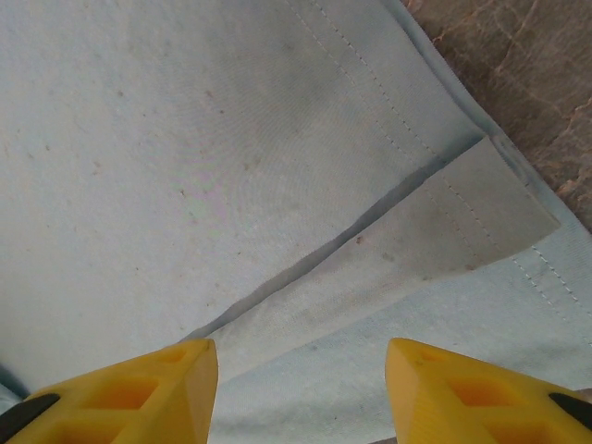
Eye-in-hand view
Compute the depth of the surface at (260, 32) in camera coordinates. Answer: 4.6 inches
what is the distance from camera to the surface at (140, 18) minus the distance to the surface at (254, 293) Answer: -1.3 inches
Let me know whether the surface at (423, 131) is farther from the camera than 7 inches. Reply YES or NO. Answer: NO
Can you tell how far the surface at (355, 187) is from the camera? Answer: 5.0 inches
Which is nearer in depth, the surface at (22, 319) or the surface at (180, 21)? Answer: the surface at (180, 21)
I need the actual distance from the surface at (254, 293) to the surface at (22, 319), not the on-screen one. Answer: 8.7 inches
